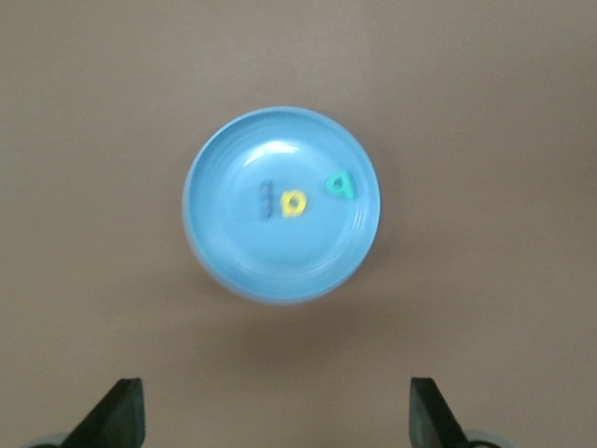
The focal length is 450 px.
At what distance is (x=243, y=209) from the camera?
481mm

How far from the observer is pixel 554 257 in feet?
1.643

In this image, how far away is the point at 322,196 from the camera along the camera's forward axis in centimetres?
47.9

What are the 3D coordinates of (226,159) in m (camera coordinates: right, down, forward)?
(-0.074, -0.067, 0.471)

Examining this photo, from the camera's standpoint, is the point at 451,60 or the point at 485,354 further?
the point at 485,354

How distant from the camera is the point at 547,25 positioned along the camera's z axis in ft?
1.511

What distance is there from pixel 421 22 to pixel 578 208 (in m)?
0.267

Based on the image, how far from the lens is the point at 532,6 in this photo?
45.7 cm

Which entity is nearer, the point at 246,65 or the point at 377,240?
the point at 246,65

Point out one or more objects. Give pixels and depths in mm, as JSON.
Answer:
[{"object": "blue plate", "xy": [233, 247], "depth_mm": 484}]

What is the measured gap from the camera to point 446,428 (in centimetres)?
11.7

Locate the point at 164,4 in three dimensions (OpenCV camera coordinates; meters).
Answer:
(-0.135, -0.222, 0.453)

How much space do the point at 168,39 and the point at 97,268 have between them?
255 millimetres

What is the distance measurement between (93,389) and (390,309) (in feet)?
1.140

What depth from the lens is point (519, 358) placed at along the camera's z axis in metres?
0.519

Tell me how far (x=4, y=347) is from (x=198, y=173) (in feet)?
0.978

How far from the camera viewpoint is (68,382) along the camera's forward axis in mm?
515
